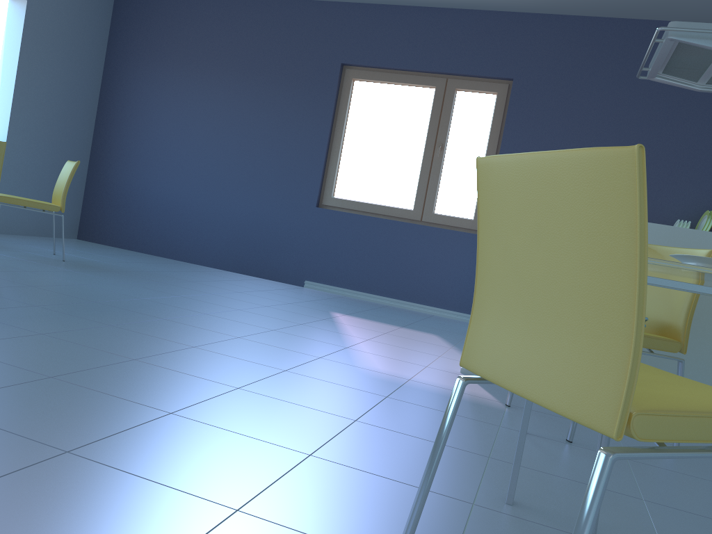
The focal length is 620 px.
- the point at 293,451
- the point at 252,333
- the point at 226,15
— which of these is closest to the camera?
the point at 293,451

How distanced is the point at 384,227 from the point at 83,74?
3.28 metres

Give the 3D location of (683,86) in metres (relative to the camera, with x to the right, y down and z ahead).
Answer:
(1.64, -0.90, 3.09)

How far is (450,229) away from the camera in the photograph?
5107mm

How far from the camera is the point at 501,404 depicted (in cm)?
233

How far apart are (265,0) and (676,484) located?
17.0ft

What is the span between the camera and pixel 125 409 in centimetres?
154

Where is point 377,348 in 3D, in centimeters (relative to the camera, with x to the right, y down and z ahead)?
(11, 40, 306)

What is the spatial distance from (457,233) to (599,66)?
165cm

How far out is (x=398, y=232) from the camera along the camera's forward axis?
17.0 ft

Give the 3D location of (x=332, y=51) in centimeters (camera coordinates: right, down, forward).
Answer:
(-20, -187, 537)

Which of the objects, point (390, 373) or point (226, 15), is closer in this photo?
point (390, 373)

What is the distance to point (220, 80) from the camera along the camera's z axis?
570 cm

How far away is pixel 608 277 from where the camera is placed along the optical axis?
2.64 feet

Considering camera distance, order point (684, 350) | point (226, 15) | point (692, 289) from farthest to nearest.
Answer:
point (226, 15) > point (684, 350) > point (692, 289)

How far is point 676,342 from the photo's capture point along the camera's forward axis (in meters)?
2.07

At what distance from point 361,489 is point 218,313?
2058 millimetres

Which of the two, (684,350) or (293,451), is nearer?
(293,451)

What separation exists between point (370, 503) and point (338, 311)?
2.98m

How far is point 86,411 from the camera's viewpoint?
1480mm

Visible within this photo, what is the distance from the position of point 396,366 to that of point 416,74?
3260 millimetres

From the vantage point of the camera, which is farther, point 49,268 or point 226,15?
point 226,15

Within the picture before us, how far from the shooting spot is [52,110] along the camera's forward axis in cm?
561
